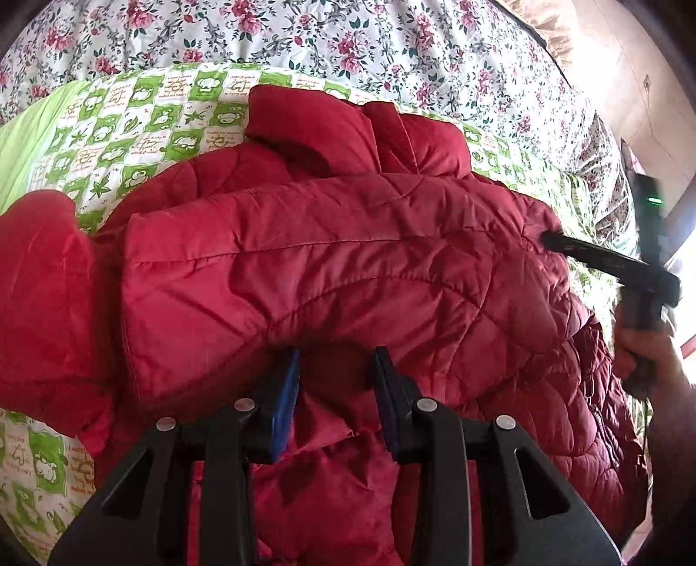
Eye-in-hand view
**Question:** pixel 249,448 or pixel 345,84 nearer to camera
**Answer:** pixel 249,448

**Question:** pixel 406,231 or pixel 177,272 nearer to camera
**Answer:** pixel 177,272

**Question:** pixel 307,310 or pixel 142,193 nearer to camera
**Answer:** pixel 307,310

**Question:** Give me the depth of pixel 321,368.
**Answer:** about 115 mm

